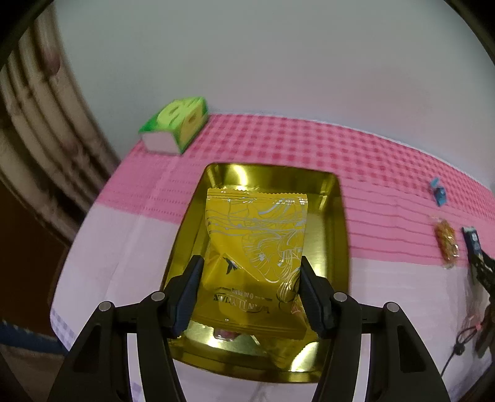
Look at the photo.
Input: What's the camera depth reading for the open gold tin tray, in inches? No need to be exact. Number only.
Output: 8
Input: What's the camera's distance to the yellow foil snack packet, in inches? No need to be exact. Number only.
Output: 4
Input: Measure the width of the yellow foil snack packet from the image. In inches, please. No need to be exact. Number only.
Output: 2
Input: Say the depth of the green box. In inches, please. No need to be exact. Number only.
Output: 12
